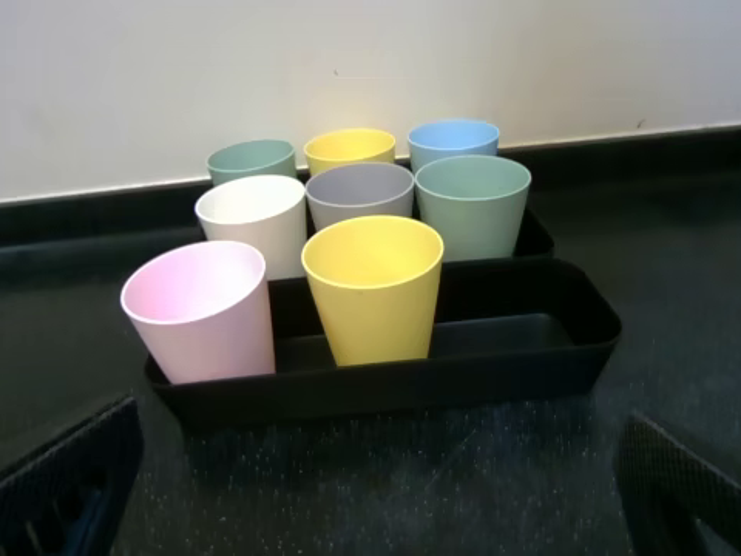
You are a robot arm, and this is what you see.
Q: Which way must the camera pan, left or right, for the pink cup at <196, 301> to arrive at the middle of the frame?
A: left
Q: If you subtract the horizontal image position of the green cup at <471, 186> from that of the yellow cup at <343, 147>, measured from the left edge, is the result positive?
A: no
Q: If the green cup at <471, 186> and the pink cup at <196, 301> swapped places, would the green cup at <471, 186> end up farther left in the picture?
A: yes
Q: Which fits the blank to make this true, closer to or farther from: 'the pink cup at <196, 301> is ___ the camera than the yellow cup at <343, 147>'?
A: closer to
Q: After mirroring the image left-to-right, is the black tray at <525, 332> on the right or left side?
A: left
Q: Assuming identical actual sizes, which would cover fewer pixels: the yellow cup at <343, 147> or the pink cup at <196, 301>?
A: the yellow cup
